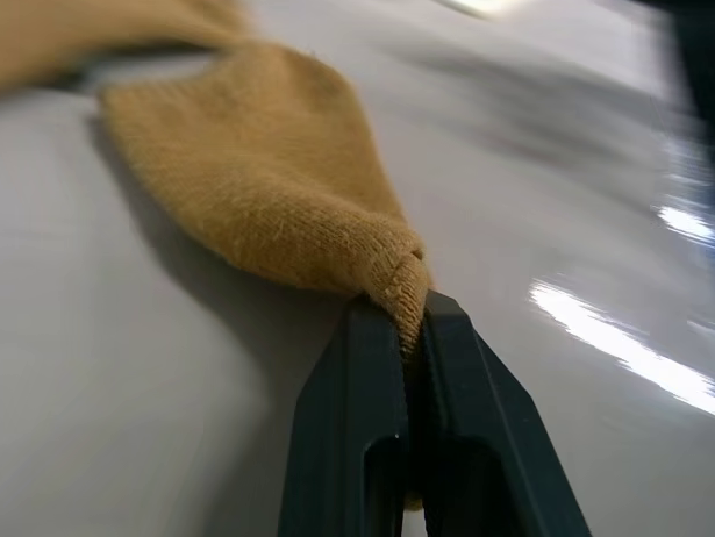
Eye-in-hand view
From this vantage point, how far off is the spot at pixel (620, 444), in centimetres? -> Measured from the camera, the spot at pixel (620, 444) is 10.2 cm away.
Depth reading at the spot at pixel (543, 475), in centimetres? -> The spot at pixel (543, 475) lies at roughly 5.7 cm from the camera.
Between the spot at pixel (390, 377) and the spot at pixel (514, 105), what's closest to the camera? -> Between the spot at pixel (390, 377) and the spot at pixel (514, 105), the one closer to the camera is the spot at pixel (390, 377).
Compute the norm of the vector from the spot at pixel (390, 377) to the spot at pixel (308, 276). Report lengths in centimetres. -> The 3D distance between the spot at pixel (390, 377) and the spot at pixel (308, 276) comes to 3.7 cm.
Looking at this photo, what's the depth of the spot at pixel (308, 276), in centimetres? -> The range from the camera to the spot at pixel (308, 276) is 9.5 cm.
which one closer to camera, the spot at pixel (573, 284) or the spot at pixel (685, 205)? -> Comparing the spot at pixel (573, 284) and the spot at pixel (685, 205), the smaller distance from the camera belongs to the spot at pixel (573, 284).
